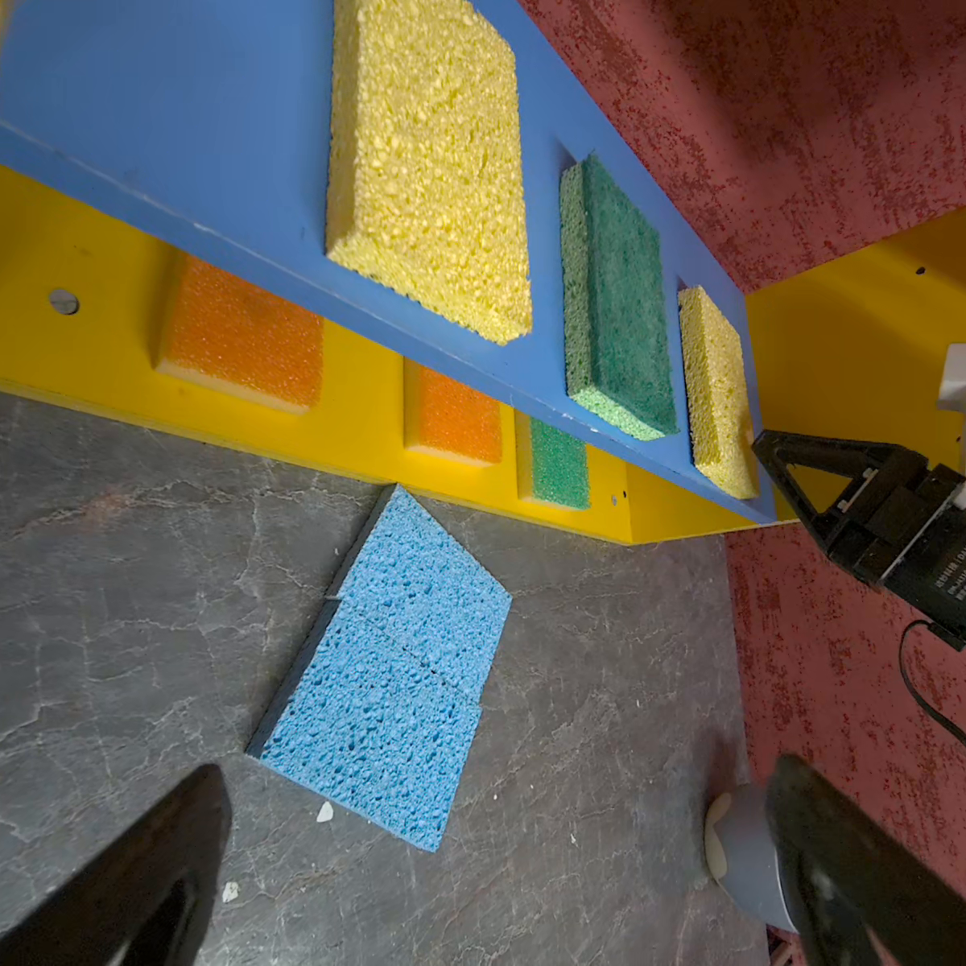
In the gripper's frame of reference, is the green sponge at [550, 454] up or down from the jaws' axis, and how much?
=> Down: 0.08 m
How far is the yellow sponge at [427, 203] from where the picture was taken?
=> 0.17 m
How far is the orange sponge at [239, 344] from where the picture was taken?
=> 0.25 m
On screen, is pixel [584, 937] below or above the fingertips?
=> Below
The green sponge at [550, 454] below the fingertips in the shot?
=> No
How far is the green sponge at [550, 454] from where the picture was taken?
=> 0.42 m
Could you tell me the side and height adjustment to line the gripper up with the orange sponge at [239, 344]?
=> Left: 0.12 m, then up: 0.03 m
